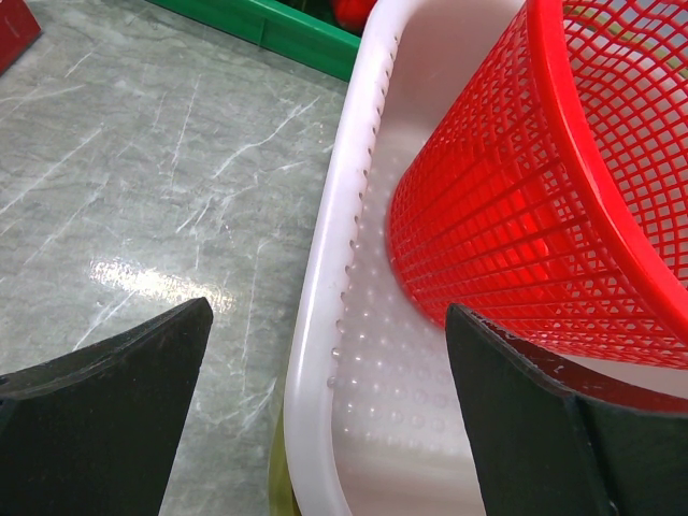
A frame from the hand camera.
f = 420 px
Prompt: Give me the depth of the point at (181, 47). (in metres)
Response: I'd say 0.370 m.

Prompt: What's the distance to the point at (325, 113) from the camera position? (in metres)
Response: Approximately 0.400 m.

Prompt: Assess if the point at (177, 424) is at a larger distance from the camera than the point at (57, 321). Answer yes or no.
Response: No

Prompt: Depth of the point at (600, 311) from the viewer? (in metres)
Response: Somewhere near 0.162 m.

Prompt: Checking: how far is the point at (442, 145) from my camera right now? (in metres)
Response: It's 0.239 m away.

